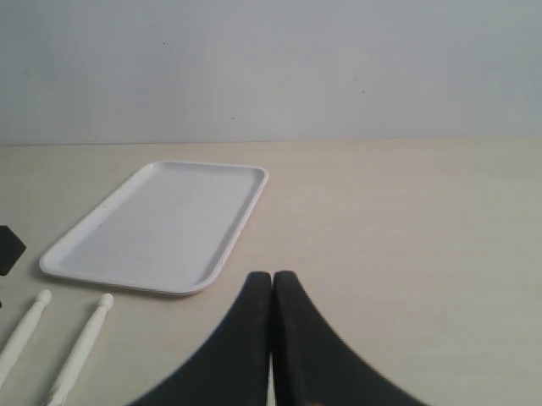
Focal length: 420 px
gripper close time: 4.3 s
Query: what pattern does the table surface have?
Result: faint, light wood grain
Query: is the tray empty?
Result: Yes, there's nothing in the tray.
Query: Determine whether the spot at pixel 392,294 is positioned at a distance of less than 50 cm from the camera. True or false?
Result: True
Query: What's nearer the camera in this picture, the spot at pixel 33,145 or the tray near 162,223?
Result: The tray near 162,223
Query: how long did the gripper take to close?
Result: 4.3 s
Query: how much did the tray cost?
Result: Can't tell the tray's price from a photo.
